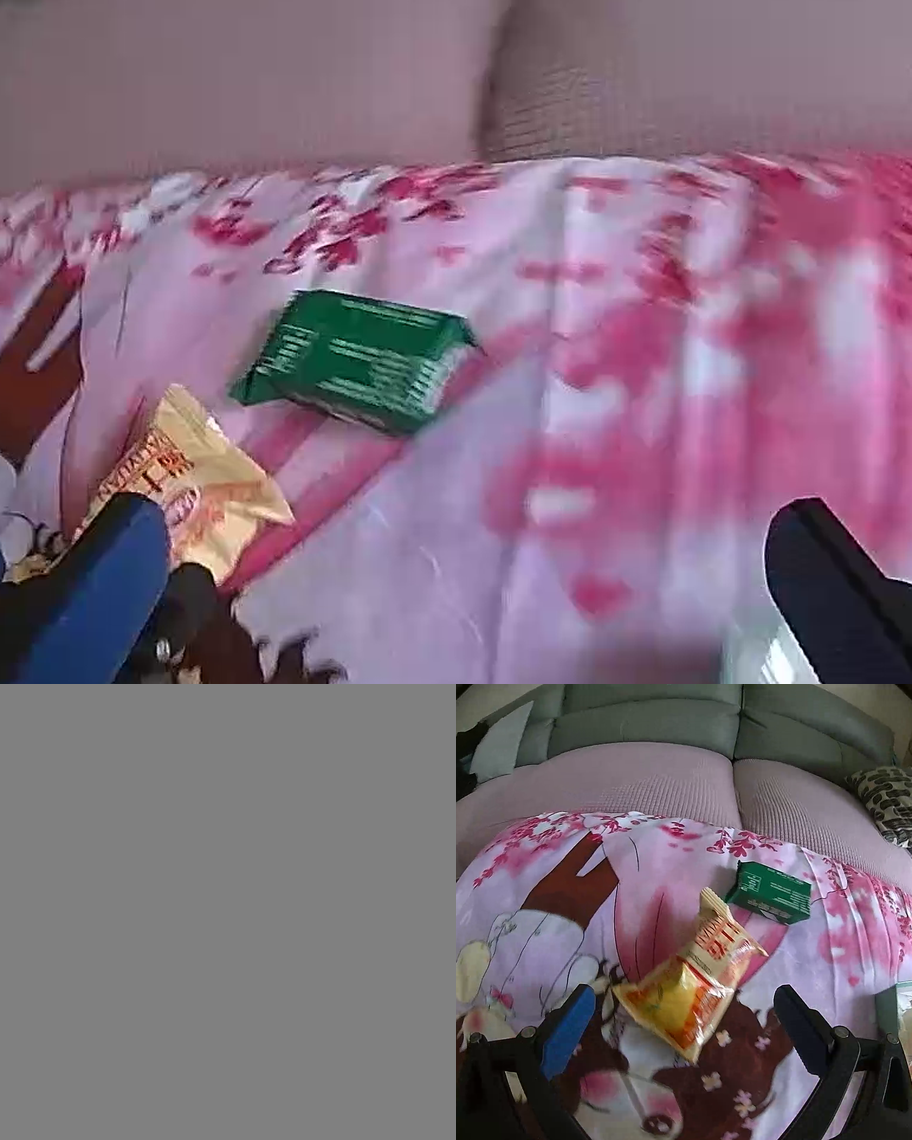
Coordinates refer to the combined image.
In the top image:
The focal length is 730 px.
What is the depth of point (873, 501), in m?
0.18
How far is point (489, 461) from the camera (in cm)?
22.6
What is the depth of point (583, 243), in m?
0.28
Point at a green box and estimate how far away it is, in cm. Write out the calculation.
Pixel: (356, 359)
Edge pixels: (341, 422), (369, 299)
Apparent span = sqrt((369 - 341)^2 + (422 - 299)^2) = 126 px
Actual span: about 4.4 cm
Depth = focal length * actual span / apparent span = 730 * 4.4 / 126 = 25.5 cm
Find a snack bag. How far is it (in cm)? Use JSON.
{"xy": [189, 482], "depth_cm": 21.3}
